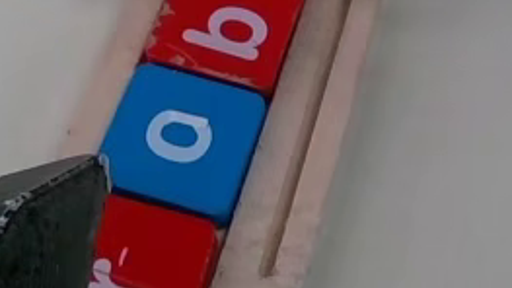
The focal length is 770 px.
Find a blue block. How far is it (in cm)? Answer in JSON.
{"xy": [180, 139], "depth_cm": 17.0}
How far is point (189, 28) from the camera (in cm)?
18.3
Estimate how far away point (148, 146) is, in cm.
16.9
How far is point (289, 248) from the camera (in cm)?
16.5
